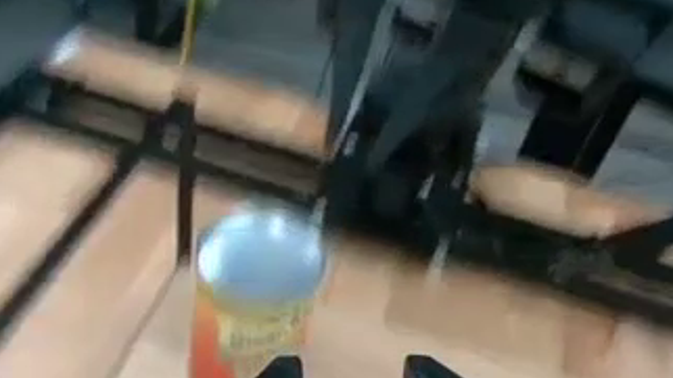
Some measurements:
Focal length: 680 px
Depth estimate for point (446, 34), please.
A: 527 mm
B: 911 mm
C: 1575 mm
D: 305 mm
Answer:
D: 305 mm
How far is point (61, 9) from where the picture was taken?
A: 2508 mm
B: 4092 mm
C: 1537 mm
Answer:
A: 2508 mm
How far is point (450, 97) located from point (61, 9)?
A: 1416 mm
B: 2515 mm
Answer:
B: 2515 mm
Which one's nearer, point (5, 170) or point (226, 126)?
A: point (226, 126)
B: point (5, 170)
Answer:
B: point (5, 170)
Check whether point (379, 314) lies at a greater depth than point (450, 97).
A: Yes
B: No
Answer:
A: Yes
